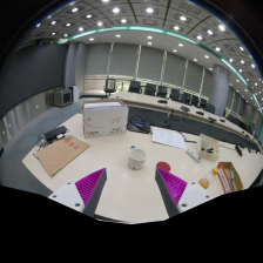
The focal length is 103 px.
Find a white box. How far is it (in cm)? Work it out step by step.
Location: (105, 118)
Opposite edges: (83, 120), (127, 116)
Size in pixels = √((127 - 83)² + (120 - 116)²) = 44 px
Real size ≈ 30.1 cm
Distance from the camera = focal length · real size / size in pixels = 103 · 30.1 / 44 = 70.5 cm
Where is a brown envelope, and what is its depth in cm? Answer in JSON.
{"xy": [64, 153], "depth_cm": 52.0}
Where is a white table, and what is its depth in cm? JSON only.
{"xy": [123, 188], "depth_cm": 41.3}
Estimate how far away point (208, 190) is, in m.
0.38
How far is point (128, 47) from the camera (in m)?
3.80
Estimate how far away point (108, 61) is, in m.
4.16
